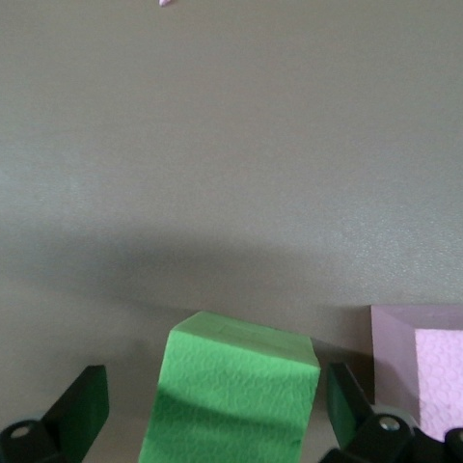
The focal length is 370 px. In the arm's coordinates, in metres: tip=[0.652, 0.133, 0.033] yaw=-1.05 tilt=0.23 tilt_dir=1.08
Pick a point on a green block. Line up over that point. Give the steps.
Green block: at (238, 380)
Where the gripper would land: (217, 368)
Gap right in the picture ≈ 0.013 m
Gap up in the picture ≈ 0.005 m, ignoring height (the point only appears below the landing spot because of the viewpoint)
Picture right, in the arm's axes = (cos(yaw), sin(yaw)) = (cos(-1.05), sin(-1.05)) = (0.498, -0.867)
Picture up, in the arm's axes = (-sin(yaw), cos(yaw)) = (0.867, 0.498)
Move = gap right · picture right + gap up · picture up = 0.013 · (0.498, -0.867) + 0.005 · (0.867, 0.498) = (0.011, -0.009) m
Goal = tip + move = (0.652, 0.133) + (0.011, -0.009) = (0.663, 0.124) m
Distance to move = √(0.011² + (-0.009)²) = 0.014 m
Lined up before the move (within 0.02 m)? 0.014 < 0.02, so yes
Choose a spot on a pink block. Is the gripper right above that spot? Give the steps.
Pink block: at (457, 366)
Where the gripper would land: (217, 368)
Gap right in the picture ≈ 0.088 m
Gap up in the picture ≈ 0.011 m
Picture right, in the arm's axes = (cos(yaw), sin(yaw)) = (cos(-1.05), sin(-1.05)) = (0.498, -0.867)
Picture up, in the arm's axes = (-sin(yaw), cos(yaw)) = (0.867, 0.498)
Move = gap right · picture right + gap up · picture up = 0.088 · (0.498, -0.867) + 0.011 · (0.867, 0.498) = (0.053, -0.071) m
Goal = tip + move = (0.652, 0.133) + (0.053, -0.071) = (0.705, 0.062) m
Distance to move = √(0.053² + (-0.071)²) = 0.089 m
Lined up (within 0.02 m)? 0.089 ≥ 0.02, so no
